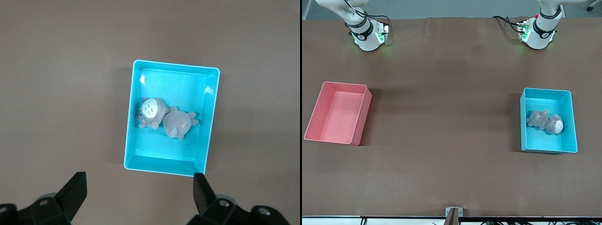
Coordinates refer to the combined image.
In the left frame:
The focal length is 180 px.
What lateral offset separates the blue container at (129, 140) from the gripper's fingertips in cm? No need to be exact. Format: JSON Count left as positive.
Answer:
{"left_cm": 6}
Move the end effector until it points at the plush toy at (164, 120) — how far in each direction, sideways and vertical in cm? No need to be exact. Format: JSON Positive means left and up.
Answer:
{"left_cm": -5, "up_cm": 1}
Estimate how far from the lens the blue container at (129, 140) is. In cm, please. No need to be exact. Format: JSON
Answer:
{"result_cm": 56}
